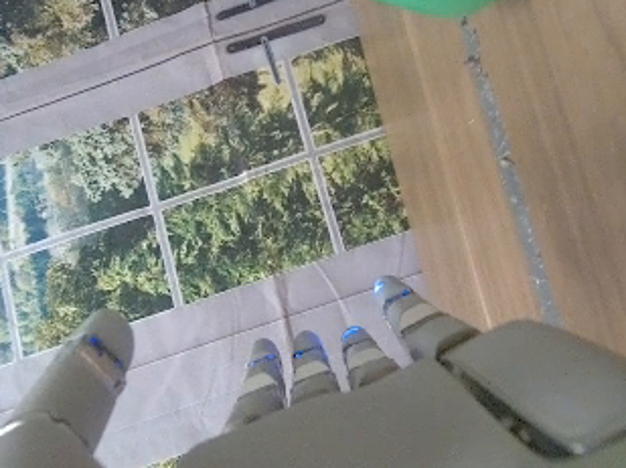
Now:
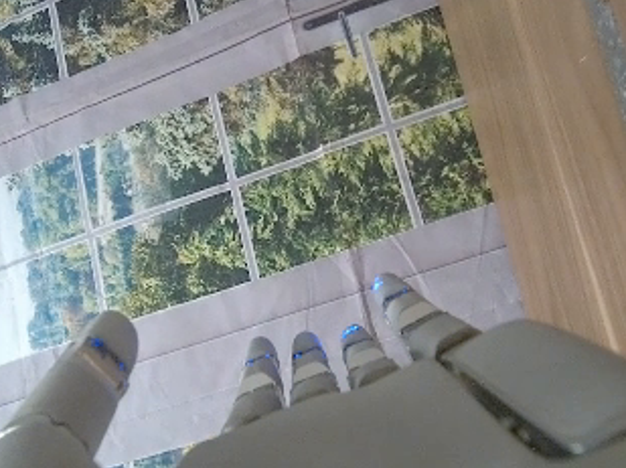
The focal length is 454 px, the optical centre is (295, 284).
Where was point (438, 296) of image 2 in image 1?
[359, 321]
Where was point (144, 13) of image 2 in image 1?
[59, 24]
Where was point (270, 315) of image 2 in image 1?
[194, 342]
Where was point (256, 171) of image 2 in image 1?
[179, 195]
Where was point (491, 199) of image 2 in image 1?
[407, 227]
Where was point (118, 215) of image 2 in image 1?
[31, 239]
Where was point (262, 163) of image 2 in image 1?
[185, 186]
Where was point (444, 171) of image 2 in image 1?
[364, 199]
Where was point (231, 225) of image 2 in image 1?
[154, 250]
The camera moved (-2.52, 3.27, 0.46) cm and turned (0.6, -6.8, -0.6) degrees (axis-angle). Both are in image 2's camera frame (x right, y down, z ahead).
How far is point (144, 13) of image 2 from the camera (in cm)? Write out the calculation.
Match in image 1: (59, 24)
Lens distortion: small, but non-square pixels can throw off triangulation
Depth by eye: about 61.2 cm
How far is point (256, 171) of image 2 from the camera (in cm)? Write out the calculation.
Match in image 1: (179, 195)
Lens distortion: small, but non-square pixels can throw off triangulation
Depth by eye: about 55.3 cm
